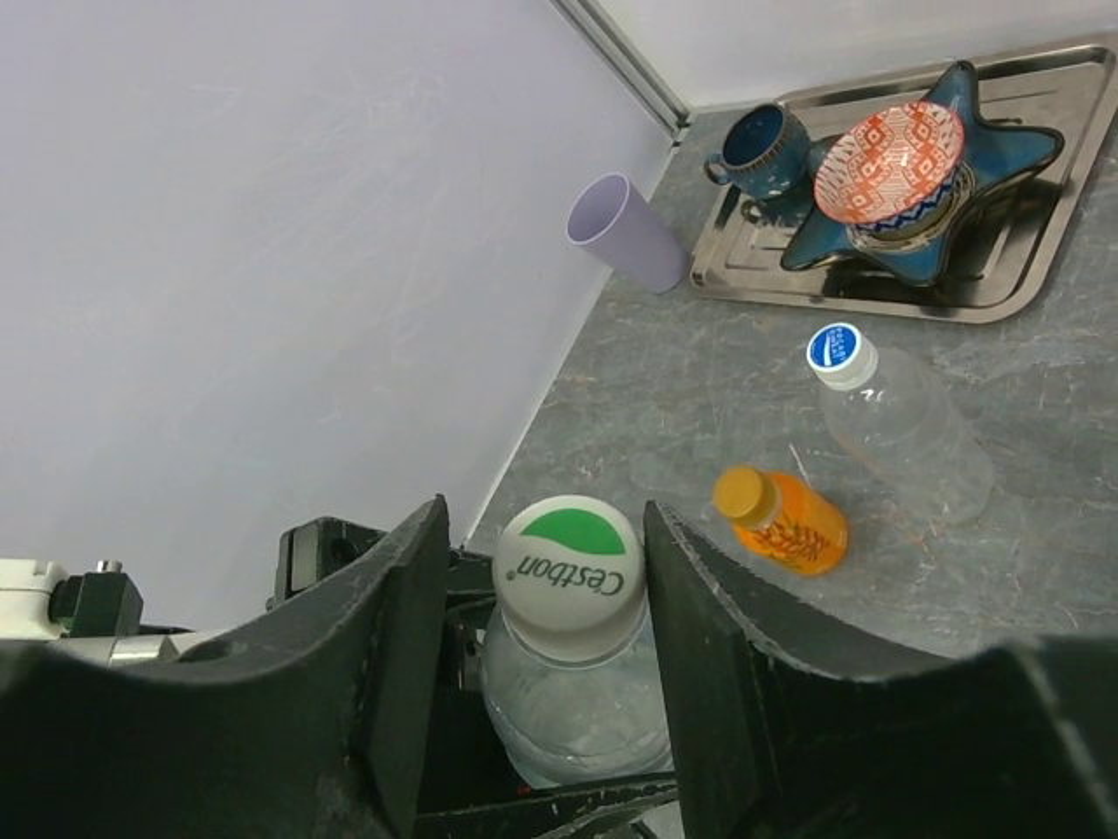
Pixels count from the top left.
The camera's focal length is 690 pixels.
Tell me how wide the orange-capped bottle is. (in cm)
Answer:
I'd say 6.0 cm.
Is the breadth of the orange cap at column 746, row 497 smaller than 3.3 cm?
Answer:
No.
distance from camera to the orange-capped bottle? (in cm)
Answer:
Somewhere near 47.2 cm.
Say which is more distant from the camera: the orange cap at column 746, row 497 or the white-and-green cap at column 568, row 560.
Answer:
The orange cap is more distant.
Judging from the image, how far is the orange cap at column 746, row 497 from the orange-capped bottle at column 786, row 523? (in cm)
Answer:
About 3.7 cm.
